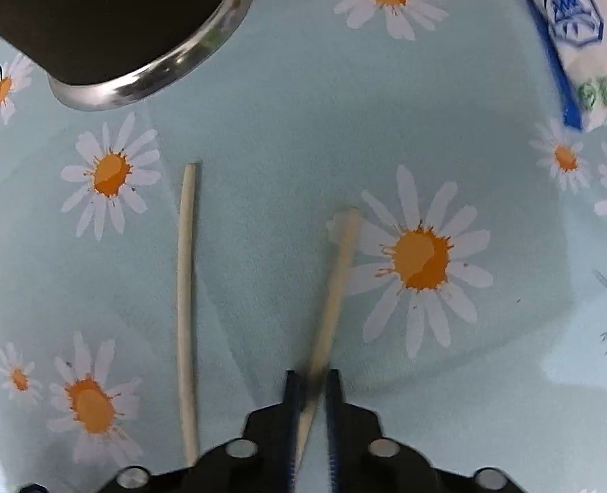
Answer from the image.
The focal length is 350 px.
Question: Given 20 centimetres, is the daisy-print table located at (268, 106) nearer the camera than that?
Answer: Yep

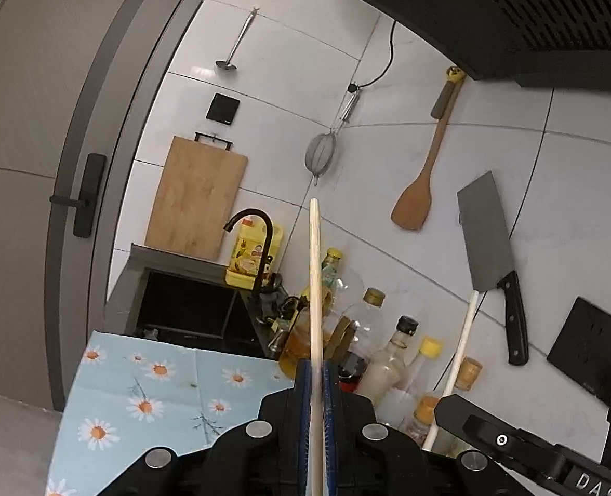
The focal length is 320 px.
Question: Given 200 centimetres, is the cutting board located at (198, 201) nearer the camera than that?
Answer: Yep

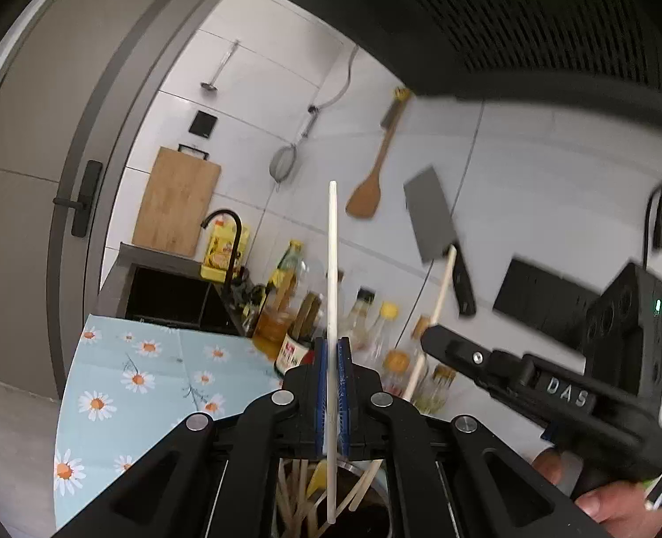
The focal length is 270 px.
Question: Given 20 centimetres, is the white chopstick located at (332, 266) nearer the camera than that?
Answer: Yep

